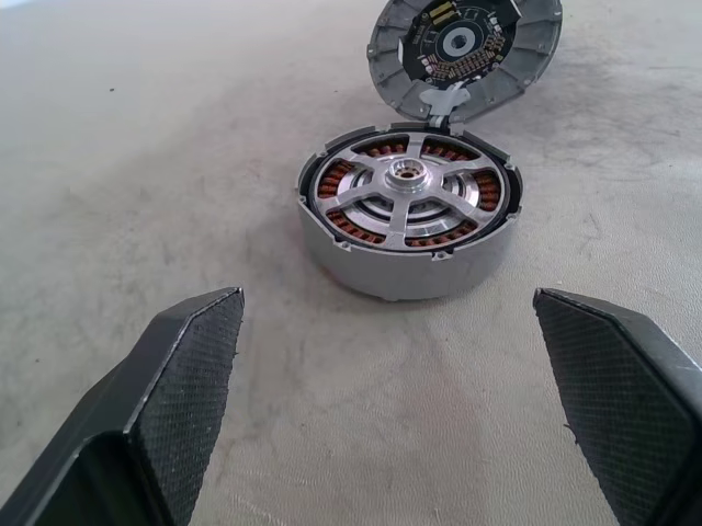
The actual distance between the spoked rotor located at (406, 176) and the surface at (312, 504) is close to 11.9 cm.
The motor housing located at (408, 258) and the lid located at (461, 49) sit about 12.0 cm from each other.
Looking through the camera, the motor housing located at (408, 258) is about 14.8 cm away.
The depth at the spoked rotor located at (406, 176) is 17.2 cm.
Seen from the camera, the surface at (511, 16) lies at a depth of 19.3 cm.
